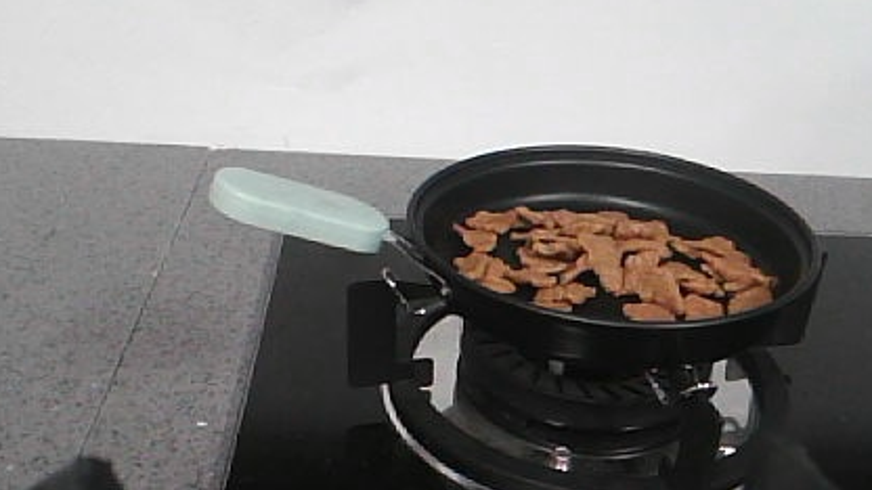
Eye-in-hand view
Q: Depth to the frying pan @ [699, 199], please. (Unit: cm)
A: 47.0cm
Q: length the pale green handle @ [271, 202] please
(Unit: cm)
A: 6.3cm
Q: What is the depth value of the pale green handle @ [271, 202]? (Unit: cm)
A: 35.3cm
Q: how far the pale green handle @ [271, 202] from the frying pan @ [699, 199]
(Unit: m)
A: 0.210m
